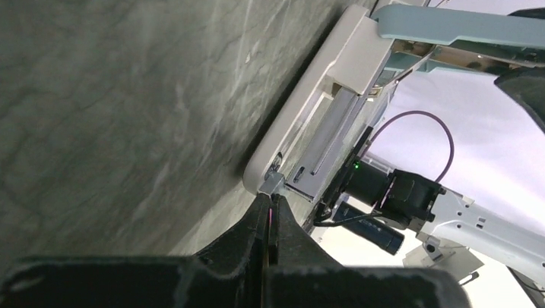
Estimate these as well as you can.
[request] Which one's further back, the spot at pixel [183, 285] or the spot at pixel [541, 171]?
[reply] The spot at pixel [541, 171].
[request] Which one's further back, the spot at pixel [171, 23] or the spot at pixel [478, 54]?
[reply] The spot at pixel [478, 54].
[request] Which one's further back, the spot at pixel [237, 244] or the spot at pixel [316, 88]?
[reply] The spot at pixel [316, 88].
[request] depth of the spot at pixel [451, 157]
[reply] Approx. 75.1 centimeters.
